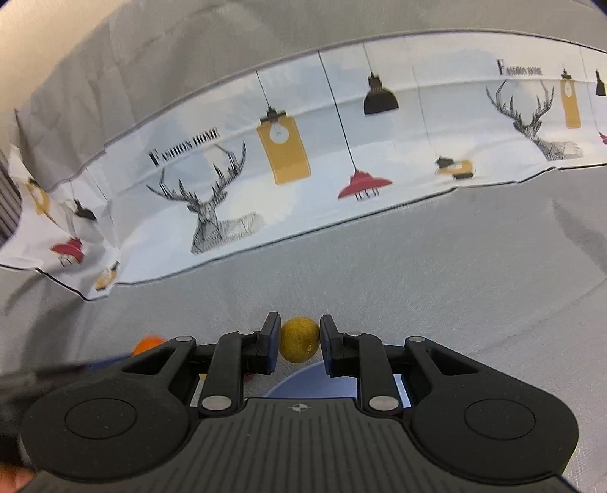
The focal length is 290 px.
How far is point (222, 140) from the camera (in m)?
0.426
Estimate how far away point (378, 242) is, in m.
0.324
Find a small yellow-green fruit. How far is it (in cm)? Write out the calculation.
Pixel: (300, 332)
Endpoints: (299, 316), (299, 363)
Apparent size = 363 - 316 = 47 px
Physical size ≈ 2.3 cm
Distance = focal length * physical size / apparent size = 290 * 2.3 / 47 = 14.2 cm
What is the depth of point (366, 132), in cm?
41.5
